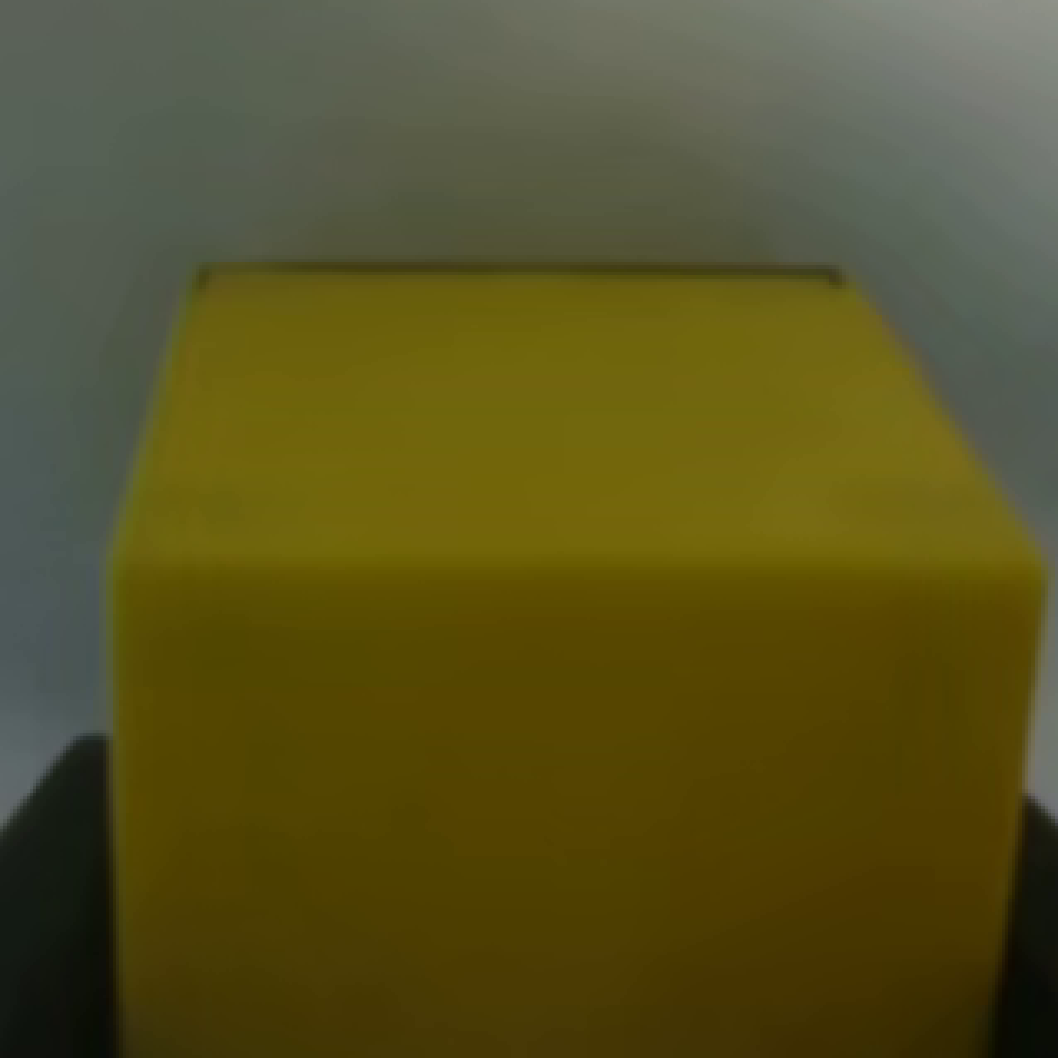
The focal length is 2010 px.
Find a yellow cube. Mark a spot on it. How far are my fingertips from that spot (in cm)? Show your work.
Where the fingertips would meet: at (531, 820), depth: about 12.4 cm
Yellow cube: at (565, 681), depth: about 8.9 cm
Ahead = object depth - fingertip depth = 8.9 - 12.4 = -3.5 cm
Right of the fingertips: about 0.1 cm
Down from the fingertips: about -1.5 cm
Straight-line distance = sqrt(ahead^2 + right^2 + down^2) = sqrt((-3.5)^2 + 0.1^2 + (-1.5)^2) = 3.8 cm
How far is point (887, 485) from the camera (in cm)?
9.7
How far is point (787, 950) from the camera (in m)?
0.093
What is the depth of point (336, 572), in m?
0.087
